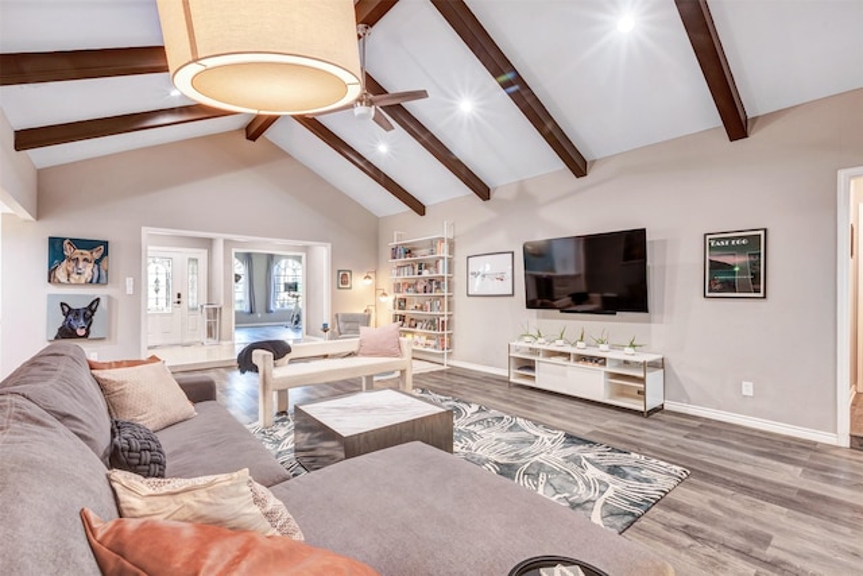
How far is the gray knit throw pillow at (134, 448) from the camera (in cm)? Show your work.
Edges: (138, 423), (138, 474)
Real size ~ 19.5 cm
Apparent size = 474 - 423 = 51 px
Focal length ~ 430 px
Depth = focal length * real size / apparent size = 430 * 19.5 / 51 = 164.4 cm
